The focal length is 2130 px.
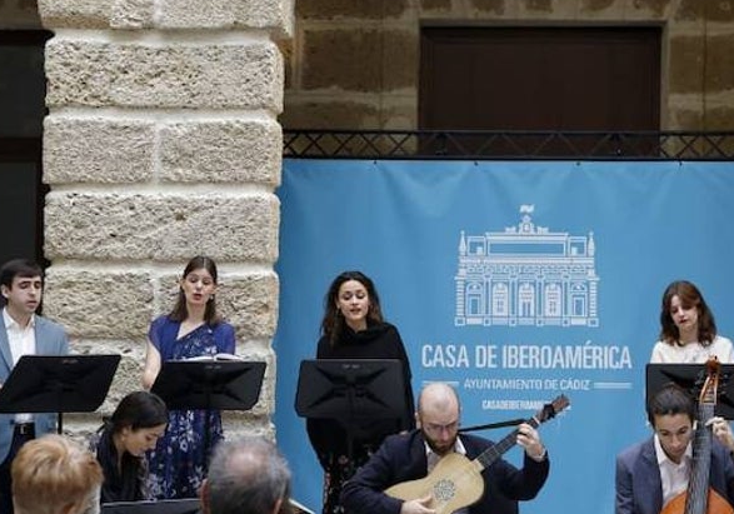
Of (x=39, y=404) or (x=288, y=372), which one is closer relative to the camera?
(x=39, y=404)

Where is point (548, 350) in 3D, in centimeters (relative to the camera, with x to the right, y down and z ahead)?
(87, 45, 1028)

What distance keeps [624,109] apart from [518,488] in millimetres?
4142

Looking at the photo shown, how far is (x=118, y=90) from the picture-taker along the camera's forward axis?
923cm

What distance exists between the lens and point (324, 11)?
39.0 feet

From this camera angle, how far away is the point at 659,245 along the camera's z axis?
33.8ft

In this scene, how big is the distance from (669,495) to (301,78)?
436cm

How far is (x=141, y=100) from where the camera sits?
30.3 feet

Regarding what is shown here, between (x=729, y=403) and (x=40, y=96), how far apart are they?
5.21m

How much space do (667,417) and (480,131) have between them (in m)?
2.76

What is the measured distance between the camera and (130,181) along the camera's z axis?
30.2 feet

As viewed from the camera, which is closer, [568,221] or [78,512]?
[78,512]

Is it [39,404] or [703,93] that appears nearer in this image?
[39,404]

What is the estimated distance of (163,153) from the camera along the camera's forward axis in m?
9.20

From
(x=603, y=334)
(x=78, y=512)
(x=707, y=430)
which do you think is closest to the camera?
(x=78, y=512)

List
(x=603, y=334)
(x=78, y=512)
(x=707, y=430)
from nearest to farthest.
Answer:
(x=78, y=512) → (x=707, y=430) → (x=603, y=334)

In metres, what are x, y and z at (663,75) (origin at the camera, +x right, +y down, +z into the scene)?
(1.64, -1.00, 11.83)

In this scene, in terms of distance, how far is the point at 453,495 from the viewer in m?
8.21

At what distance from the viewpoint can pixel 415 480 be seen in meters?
8.25

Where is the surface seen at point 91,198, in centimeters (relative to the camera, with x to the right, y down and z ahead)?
(-120, -26, 921)

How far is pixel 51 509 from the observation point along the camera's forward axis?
512cm

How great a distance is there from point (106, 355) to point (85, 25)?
1.74 metres

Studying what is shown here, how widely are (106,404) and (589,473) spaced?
2.48 metres
